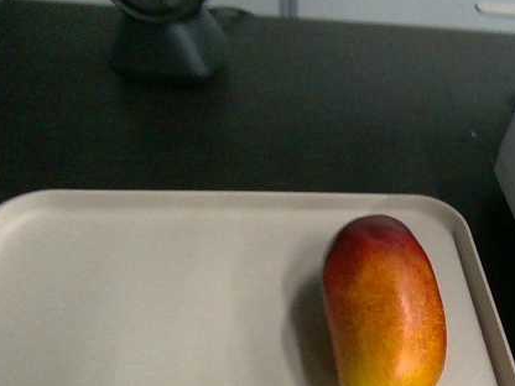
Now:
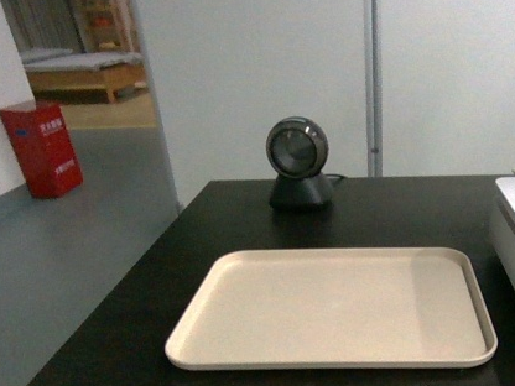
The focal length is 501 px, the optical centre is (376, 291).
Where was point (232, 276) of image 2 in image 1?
[26, 248]
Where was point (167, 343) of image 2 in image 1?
out of view
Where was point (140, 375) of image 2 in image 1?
out of view
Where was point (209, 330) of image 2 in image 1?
out of view
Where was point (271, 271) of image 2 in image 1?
[107, 237]
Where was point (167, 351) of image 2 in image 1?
out of view
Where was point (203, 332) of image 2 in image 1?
out of view
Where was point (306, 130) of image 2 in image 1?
out of view
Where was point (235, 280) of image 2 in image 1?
[31, 260]
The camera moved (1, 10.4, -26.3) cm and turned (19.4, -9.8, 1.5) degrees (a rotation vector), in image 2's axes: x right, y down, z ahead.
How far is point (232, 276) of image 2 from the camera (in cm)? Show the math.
Match in image 1: (26, 248)
Lens distortion: small
With the camera's turn undone = (26, 248) rotated by (-19.4, 9.8, -1.5) degrees = (134, 424)
Shift in y = 424 − 276 = 148 px
Pixels from centre = 424 − 291 = 133 px
Depth = (focal length × move down − pixels from centre × move ahead) ÷ shift = (501 × 10.4 − 133 × (-26.3)) ÷ 148 = (5210.4 − (-3497.9)) ÷ 148 = 8708.3 ÷ 148 = 58.8 cm
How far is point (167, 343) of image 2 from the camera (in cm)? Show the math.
Match in image 1: out of view, so can't triangulate
Estimated depth ≈ 45.7 cm
